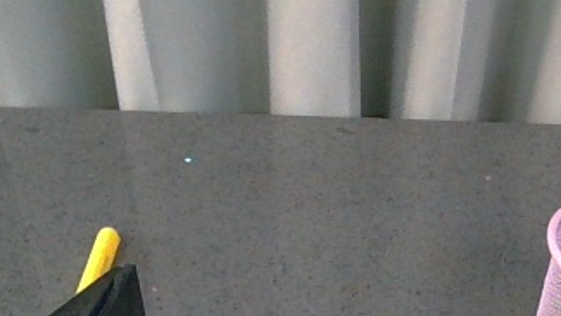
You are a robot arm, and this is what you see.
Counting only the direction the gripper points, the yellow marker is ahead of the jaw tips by 297 mm.
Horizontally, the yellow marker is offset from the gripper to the left.
